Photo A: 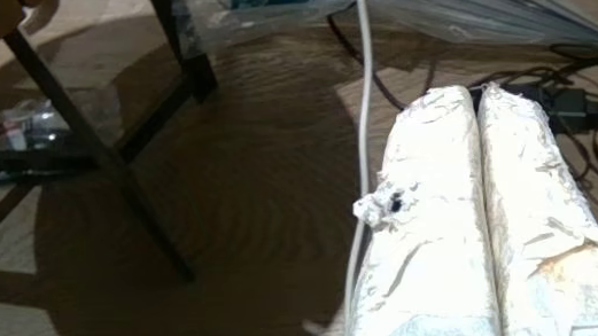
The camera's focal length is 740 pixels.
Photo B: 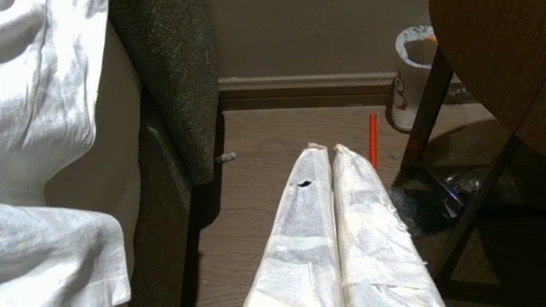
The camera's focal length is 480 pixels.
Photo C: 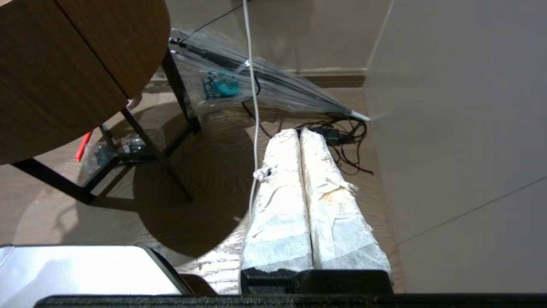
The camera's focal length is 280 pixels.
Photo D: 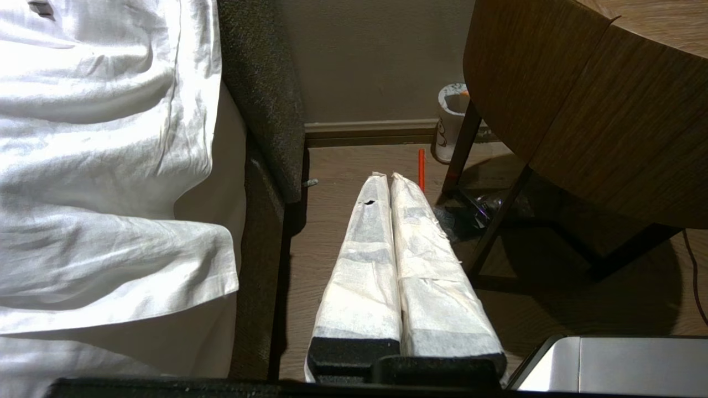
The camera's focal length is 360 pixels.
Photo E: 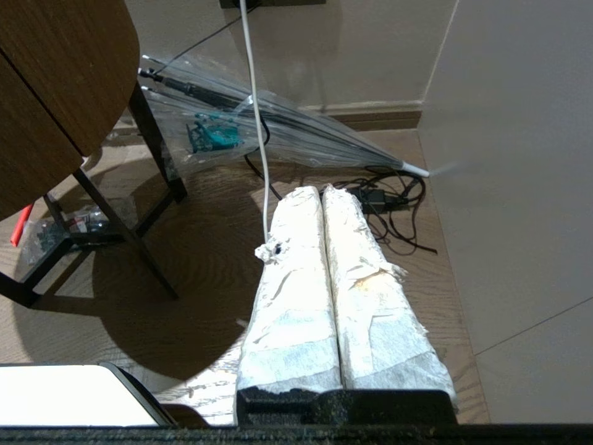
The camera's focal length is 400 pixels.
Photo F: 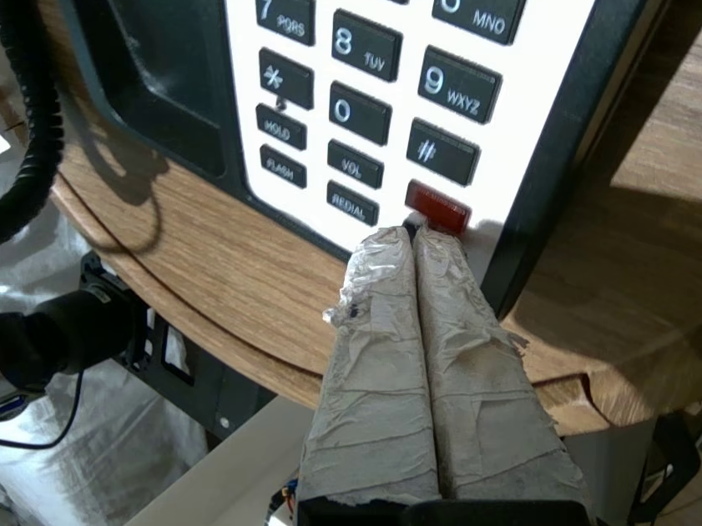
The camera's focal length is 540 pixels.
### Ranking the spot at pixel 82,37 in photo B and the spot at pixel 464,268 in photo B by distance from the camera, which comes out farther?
the spot at pixel 464,268 in photo B

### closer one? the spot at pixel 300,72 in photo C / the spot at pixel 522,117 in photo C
the spot at pixel 522,117 in photo C

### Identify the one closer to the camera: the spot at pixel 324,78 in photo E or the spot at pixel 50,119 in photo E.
the spot at pixel 50,119 in photo E

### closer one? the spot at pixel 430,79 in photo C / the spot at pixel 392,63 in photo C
the spot at pixel 430,79 in photo C

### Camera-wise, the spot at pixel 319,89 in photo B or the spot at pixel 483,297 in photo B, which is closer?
the spot at pixel 483,297 in photo B

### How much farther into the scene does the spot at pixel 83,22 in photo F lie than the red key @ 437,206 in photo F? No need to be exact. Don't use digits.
forty-eight millimetres

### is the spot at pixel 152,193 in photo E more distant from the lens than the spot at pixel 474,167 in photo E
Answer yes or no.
yes

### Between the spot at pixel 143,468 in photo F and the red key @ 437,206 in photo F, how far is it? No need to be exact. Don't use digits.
one thousand one hundred forty-seven millimetres

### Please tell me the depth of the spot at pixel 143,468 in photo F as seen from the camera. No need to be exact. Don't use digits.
one thousand eighty-three millimetres

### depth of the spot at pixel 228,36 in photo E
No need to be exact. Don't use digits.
seven hundred fifteen millimetres

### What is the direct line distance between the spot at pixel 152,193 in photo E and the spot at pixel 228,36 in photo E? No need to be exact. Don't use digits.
three hundred seventy-seven millimetres

